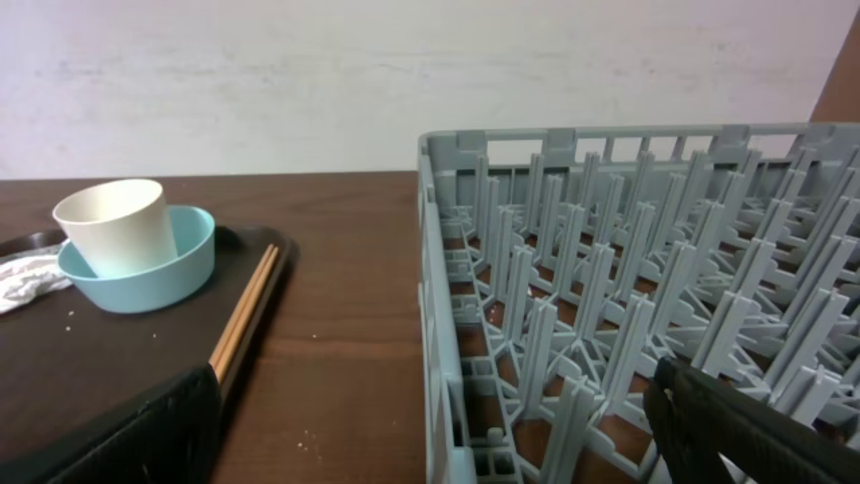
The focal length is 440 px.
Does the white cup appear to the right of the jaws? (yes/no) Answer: no
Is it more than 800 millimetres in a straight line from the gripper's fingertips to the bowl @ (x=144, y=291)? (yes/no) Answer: no
